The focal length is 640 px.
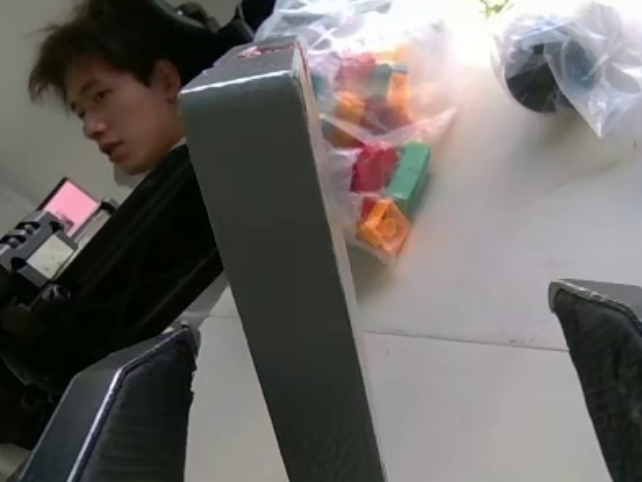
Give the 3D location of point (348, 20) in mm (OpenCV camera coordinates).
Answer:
(22, -178, 537)

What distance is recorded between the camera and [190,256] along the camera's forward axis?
14.1cm

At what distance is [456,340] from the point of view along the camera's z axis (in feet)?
1.12

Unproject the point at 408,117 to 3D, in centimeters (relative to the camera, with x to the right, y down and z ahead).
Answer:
(7.2, -10.1, 53.9)

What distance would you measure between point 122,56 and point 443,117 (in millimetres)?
564

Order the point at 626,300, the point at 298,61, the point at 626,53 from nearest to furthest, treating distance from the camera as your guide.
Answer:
the point at 626,300 → the point at 298,61 → the point at 626,53

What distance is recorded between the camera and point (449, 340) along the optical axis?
1.136ft

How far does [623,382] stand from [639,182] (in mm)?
280

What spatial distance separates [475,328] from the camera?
336 millimetres

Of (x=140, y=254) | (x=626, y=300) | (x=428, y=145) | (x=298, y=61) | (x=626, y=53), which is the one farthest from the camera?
(x=428, y=145)

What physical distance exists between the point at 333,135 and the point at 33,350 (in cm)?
40.2

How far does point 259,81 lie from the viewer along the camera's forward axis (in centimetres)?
8.8

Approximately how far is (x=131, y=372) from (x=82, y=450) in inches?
0.74

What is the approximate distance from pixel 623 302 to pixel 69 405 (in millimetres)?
69

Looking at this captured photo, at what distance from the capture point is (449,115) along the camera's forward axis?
1.685ft

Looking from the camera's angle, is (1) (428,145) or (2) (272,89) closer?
(2) (272,89)

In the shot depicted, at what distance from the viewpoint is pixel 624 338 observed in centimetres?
7.7

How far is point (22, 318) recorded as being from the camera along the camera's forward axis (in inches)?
5.75

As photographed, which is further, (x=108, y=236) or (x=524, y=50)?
(x=524, y=50)

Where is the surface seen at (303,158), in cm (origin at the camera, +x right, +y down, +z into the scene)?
(-0.2, -1.1, 8.9)

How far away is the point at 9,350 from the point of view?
0.15 meters

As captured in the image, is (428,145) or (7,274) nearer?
(7,274)

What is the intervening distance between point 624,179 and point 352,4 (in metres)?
0.29
